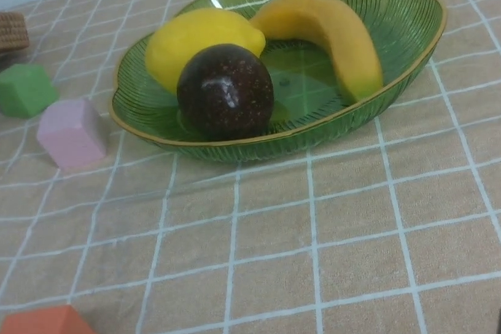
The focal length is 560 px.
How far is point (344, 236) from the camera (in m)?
0.305
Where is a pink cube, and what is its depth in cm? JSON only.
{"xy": [72, 131], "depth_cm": 39.5}
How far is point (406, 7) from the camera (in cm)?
42.5
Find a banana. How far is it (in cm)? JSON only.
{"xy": [304, 16], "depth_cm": 42.9}
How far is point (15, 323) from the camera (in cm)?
26.7
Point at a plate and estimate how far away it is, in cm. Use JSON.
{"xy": [403, 13], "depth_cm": 42.8}
